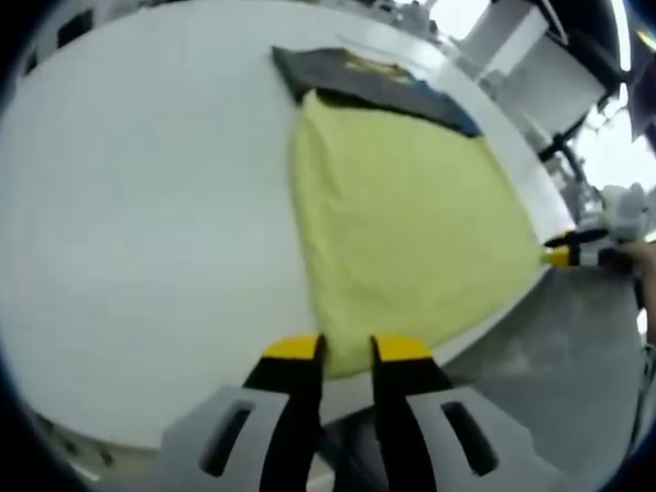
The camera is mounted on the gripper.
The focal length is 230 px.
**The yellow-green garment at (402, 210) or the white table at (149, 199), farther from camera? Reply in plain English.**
the yellow-green garment

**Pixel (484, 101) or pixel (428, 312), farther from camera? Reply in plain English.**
pixel (484, 101)

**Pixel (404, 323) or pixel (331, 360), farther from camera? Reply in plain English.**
pixel (404, 323)

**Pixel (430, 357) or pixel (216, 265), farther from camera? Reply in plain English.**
pixel (216, 265)

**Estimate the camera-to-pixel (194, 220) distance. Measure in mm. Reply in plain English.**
Somewhere near 130 mm.

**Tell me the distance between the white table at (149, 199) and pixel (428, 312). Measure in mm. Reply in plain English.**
Close to 212 mm.

